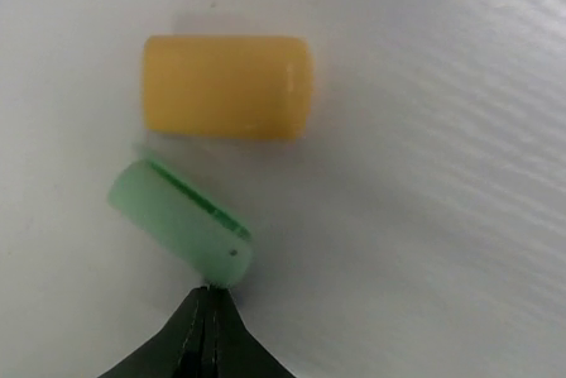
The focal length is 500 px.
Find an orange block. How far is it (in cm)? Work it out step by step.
Location: (243, 87)
Edges: (143, 87), (312, 87)
Apparent size = 312 - 143 = 169 px
Actual size ≈ 4.0 cm
Distance = focal length * actual size / apparent size = 500 * 4.0 / 169 = 11.8 cm
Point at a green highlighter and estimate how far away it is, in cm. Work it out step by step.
Location: (158, 199)
Edges: (124, 171), (247, 269)
Apparent size = sqrt((247 - 124)^2 + (269 - 171)^2) = 157 px
Actual size ≈ 4.5 cm
Distance = focal length * actual size / apparent size = 500 * 4.5 / 157 = 14.3 cm
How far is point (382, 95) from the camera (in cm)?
11.9
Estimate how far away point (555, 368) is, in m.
0.12
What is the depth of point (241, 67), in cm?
11.1
